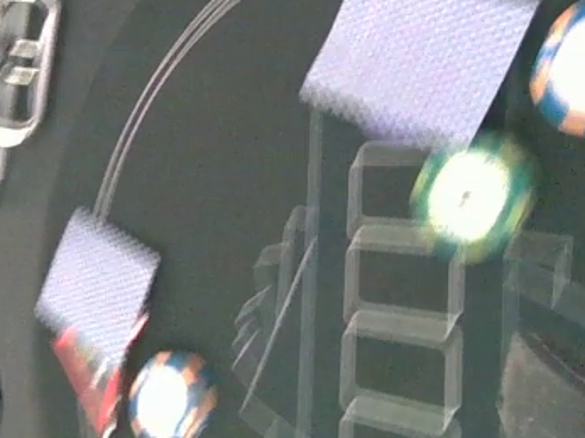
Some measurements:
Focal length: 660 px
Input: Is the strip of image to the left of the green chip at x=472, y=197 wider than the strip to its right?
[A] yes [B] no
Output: A
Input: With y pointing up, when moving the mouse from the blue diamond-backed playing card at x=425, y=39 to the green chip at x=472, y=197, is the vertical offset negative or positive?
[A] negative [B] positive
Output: A
